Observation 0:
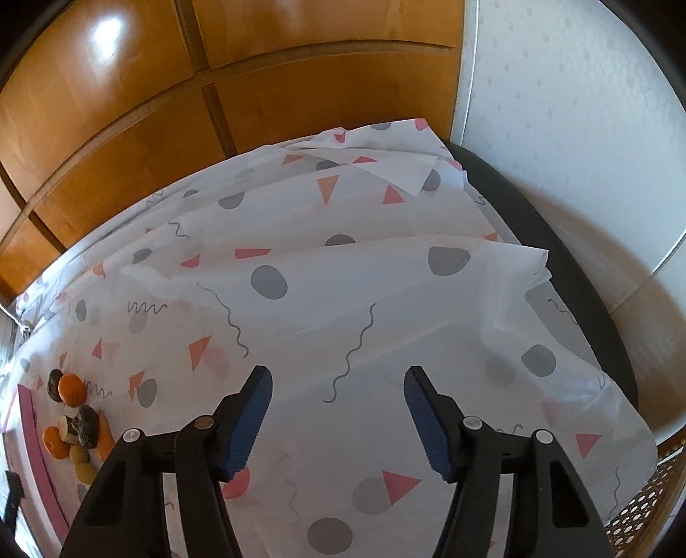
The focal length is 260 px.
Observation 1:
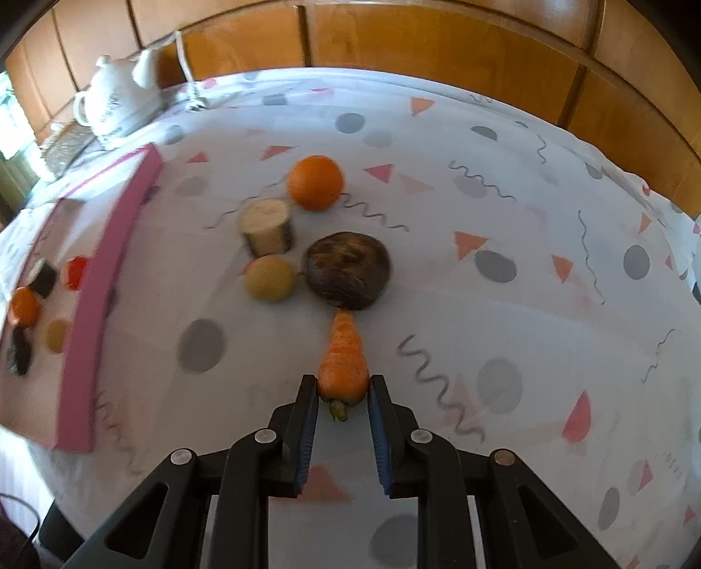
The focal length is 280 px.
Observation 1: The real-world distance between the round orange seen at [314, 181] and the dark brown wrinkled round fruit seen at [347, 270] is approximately 0.07 m.
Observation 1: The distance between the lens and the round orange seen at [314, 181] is 0.17 m.
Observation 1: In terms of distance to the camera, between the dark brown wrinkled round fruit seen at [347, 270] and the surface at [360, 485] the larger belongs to the dark brown wrinkled round fruit seen at [347, 270].
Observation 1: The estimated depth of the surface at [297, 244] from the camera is 0.17 m.
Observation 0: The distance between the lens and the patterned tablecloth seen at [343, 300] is 0.20 m.
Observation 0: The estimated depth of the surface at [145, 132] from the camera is 0.23 m.
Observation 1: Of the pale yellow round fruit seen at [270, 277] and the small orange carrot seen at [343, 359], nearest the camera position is the small orange carrot.
